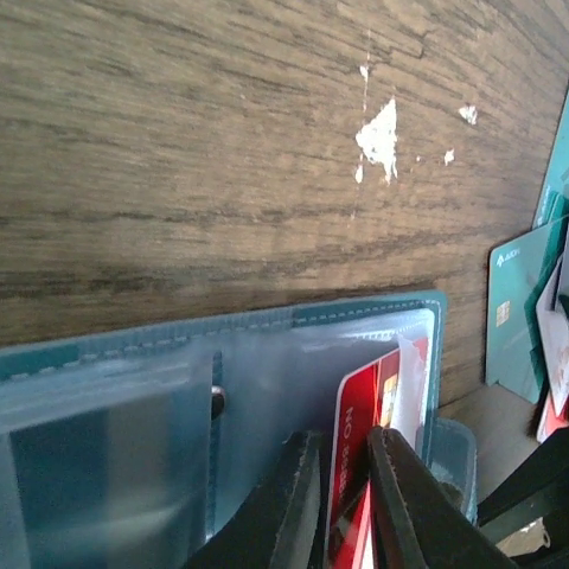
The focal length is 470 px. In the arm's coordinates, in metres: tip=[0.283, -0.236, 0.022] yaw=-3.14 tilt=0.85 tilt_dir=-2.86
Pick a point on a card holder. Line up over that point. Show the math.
Card holder: at (82, 429)
Spot straight below the gripper: (346, 457)
Offset right in the image ≈ -0.046 m
Offset up in the image ≈ 0.024 m
Image right, in the arm's axes = (cos(yaw), sin(yaw)) = (cos(-3.14), sin(-3.14)) = (-1.000, -0.002)
Image up, in the arm's axes = (-sin(yaw), cos(yaw)) = (0.002, -1.000)
Move = offset right × image right + offset up × image up = -0.046 × (-1.000, -0.002) + 0.024 × (0.002, -1.000) = (0.046, -0.024) m
Goal = tip + move = (0.283, -0.236) + (0.046, -0.024) = (0.329, -0.260) m
Length of the move = √(0.046² + (-0.024)²) = 0.052 m
Lined up before the move (within 0.02 m)? 0.052 ≥ 0.02, so no
